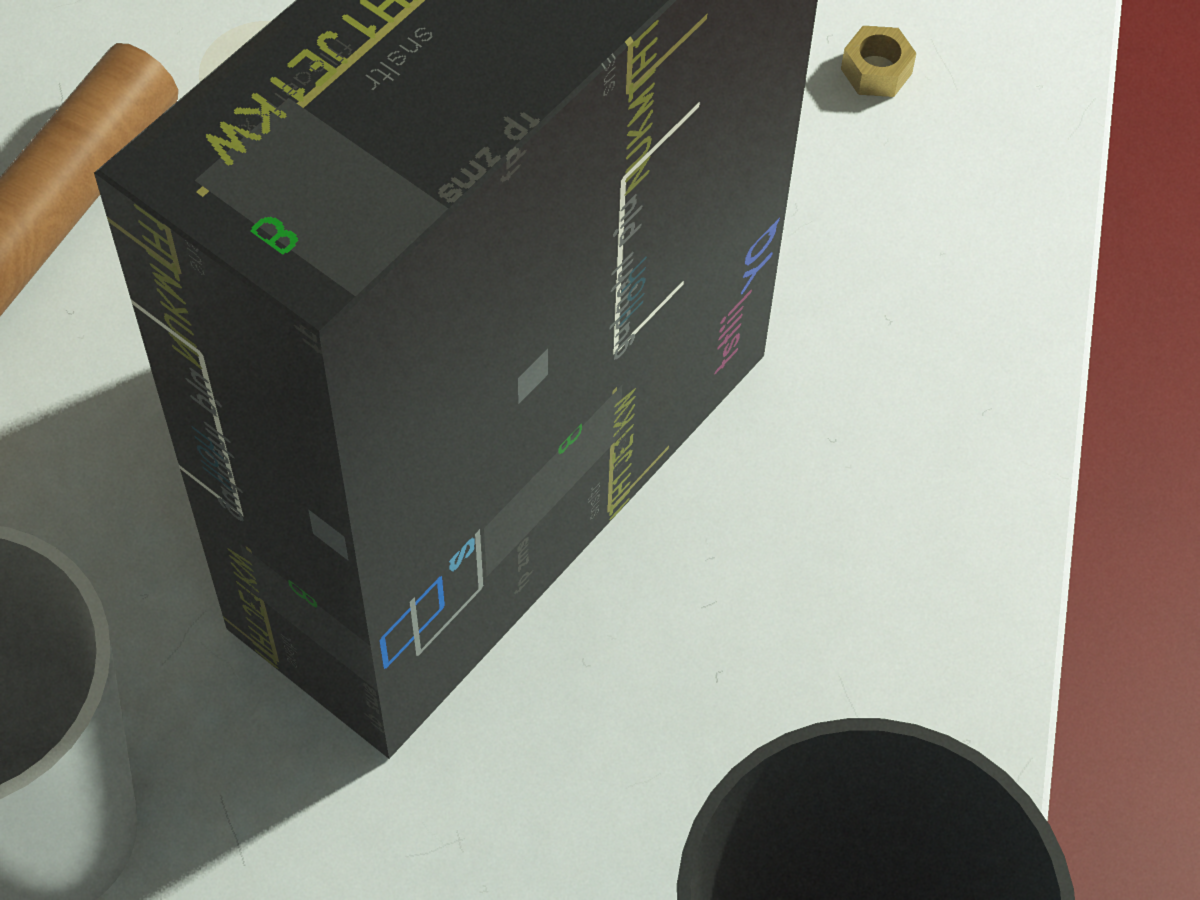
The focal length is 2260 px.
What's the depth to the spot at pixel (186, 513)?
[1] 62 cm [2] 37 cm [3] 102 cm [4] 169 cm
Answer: 1
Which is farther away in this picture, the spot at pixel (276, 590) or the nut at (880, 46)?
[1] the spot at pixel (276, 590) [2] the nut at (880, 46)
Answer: 2
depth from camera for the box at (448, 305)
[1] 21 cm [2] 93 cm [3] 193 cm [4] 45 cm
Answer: 4
